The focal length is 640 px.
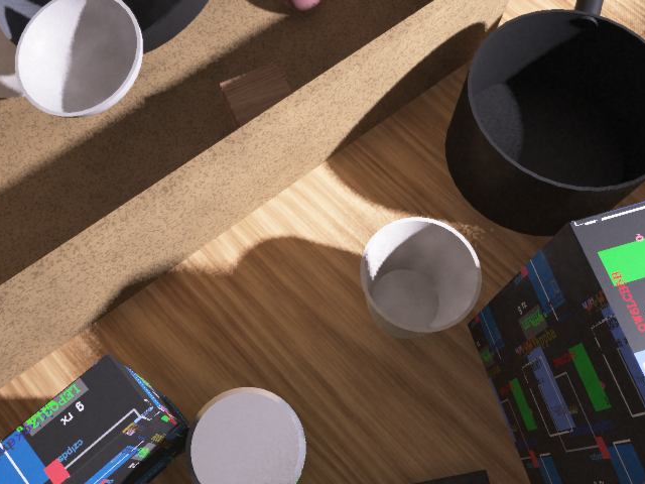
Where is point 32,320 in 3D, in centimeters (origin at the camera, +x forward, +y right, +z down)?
(44.9, -20.7, 5.6)

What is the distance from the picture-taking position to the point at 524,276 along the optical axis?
0.402m

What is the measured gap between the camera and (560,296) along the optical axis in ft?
1.194

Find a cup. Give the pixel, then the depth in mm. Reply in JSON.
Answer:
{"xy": [419, 277], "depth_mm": 543}

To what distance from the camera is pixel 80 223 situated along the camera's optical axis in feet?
1.808

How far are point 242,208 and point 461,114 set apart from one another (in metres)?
0.199

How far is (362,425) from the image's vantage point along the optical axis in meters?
0.500

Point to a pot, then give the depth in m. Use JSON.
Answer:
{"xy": [561, 119], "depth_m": 0.606}

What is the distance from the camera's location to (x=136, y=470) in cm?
41.2

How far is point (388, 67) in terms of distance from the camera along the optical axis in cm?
51.9

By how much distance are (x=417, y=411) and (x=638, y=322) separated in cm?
22.6

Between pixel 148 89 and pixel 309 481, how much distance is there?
1.260ft

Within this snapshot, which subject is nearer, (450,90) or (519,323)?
(519,323)

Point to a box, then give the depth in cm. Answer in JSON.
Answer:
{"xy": [92, 435], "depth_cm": 32.1}

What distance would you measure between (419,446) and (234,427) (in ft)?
0.568

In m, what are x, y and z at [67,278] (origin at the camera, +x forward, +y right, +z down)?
(0.436, -0.177, 0.026)

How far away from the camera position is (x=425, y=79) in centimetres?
59.4

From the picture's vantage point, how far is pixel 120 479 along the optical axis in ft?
1.303

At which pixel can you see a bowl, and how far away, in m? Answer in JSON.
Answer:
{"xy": [79, 56], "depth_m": 0.513}

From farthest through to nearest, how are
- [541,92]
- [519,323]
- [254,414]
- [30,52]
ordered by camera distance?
[541,92] → [30,52] → [519,323] → [254,414]
